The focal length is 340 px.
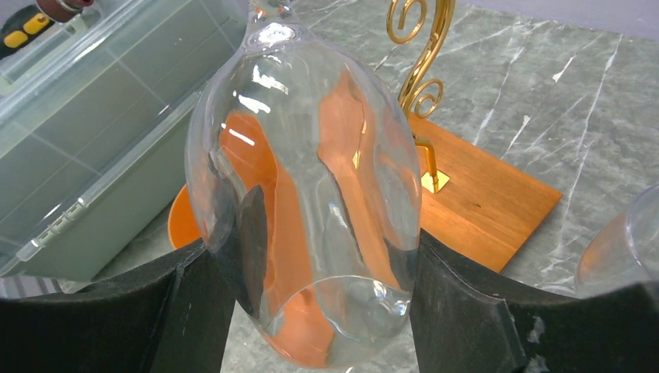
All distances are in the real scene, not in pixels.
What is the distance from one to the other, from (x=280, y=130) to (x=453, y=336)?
66 mm

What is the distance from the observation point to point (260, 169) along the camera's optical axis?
0.082 meters

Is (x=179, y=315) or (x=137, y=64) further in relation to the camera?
(x=137, y=64)

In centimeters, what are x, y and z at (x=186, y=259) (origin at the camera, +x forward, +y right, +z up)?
(9.7, -4.3, -2.1)

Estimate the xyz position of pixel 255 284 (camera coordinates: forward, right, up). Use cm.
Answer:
(9.2, -2.2, -2.7)

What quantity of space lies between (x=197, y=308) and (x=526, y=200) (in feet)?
1.054

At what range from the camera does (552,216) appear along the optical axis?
331 mm

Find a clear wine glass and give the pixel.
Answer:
(303, 155)

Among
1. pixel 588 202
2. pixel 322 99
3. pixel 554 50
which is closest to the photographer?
pixel 322 99

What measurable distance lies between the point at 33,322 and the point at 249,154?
0.049 m

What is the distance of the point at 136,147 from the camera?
39.6 centimetres

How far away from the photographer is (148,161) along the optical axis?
1.350 feet

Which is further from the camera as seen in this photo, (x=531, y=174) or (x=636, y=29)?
(x=636, y=29)

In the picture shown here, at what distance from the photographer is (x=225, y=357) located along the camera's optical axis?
36.0 centimetres

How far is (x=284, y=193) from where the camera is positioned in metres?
0.081

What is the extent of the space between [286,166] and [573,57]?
1.562 ft

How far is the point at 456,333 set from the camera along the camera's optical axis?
81 millimetres

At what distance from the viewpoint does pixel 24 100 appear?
323 millimetres
